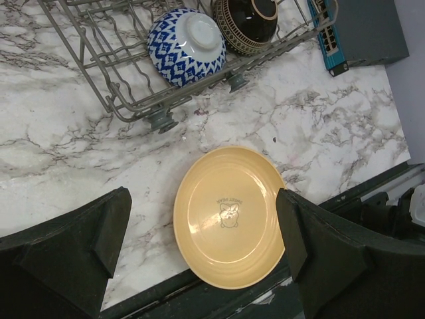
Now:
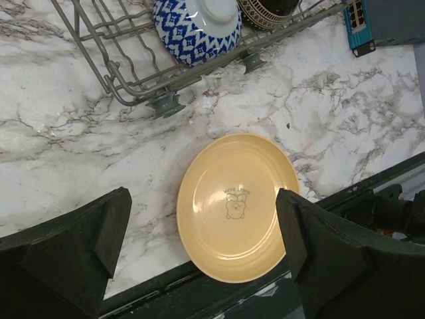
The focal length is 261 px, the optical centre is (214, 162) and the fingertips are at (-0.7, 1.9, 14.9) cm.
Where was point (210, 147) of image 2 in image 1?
[203, 160]
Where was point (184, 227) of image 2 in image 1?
[181, 236]
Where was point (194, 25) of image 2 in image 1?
[183, 52]
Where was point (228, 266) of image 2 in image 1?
[225, 273]
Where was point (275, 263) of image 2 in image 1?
[271, 269]
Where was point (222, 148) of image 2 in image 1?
[214, 161]
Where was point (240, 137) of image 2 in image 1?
[229, 150]
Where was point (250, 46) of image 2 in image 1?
[233, 68]
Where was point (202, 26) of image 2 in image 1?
[190, 53]
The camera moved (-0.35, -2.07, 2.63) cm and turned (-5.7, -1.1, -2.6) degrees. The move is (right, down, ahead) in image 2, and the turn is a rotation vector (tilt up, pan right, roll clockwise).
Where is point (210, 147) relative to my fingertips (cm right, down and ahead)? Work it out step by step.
In image 1: (203, 160)
Lens distortion: small, but the point shifts too little to triangulate reliably
Depth: about 33.1 cm
Right of the camera = (x - centre x) * depth / focal length = (210 - 214) * 33.1 / 261 = -0.5 cm
Down from the camera = (y - centre y) * depth / focal length = (147 - 162) * 33.1 / 261 = -1.9 cm
From the fingertips = (right, down, depth) - fingertips = (-0.5, -1.9, 33.1) - (-0.7, 1.9, 14.9) = (0.2, -3.8, 18.2) cm
Is that point where the fingertips would close? no
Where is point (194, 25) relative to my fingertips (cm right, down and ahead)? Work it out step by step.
In image 1: (183, 52)
Lens distortion: small
Without the rotation = (183, 52) rotated by (5.7, 1.1, 2.6) degrees = (193, 19)
Shift in y = 19 - 25 = -6 px, too small to triangulate
Depth: about 28.9 cm
Right of the camera: about -2.3 cm
Down from the camera: about -15.3 cm
From the fingertips = (right, down, depth) - fingertips = (-2.3, -15.3, 28.9) - (-0.7, 1.9, 14.9) = (-1.6, -17.2, 14.0) cm
Is that point where the fingertips would close? no
